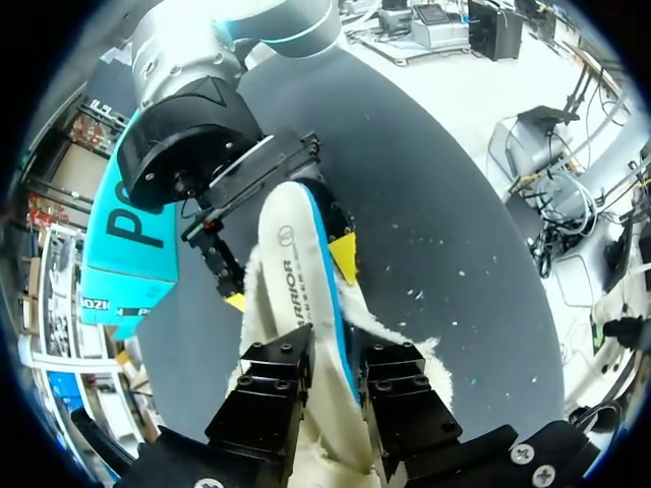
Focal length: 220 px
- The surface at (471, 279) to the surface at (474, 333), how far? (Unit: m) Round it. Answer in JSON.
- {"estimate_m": 0.04}
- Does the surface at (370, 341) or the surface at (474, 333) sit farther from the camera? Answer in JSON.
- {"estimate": "surface at (474, 333)"}
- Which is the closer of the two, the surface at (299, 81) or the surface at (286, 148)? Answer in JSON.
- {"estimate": "surface at (286, 148)"}
